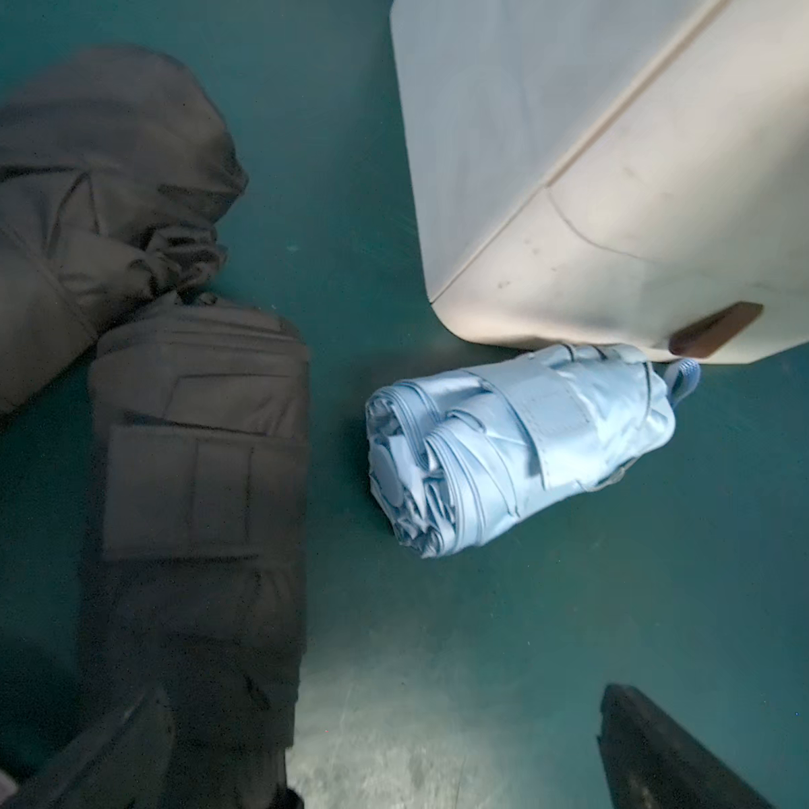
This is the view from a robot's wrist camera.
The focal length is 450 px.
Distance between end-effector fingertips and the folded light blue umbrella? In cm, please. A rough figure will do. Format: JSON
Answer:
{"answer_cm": 8}
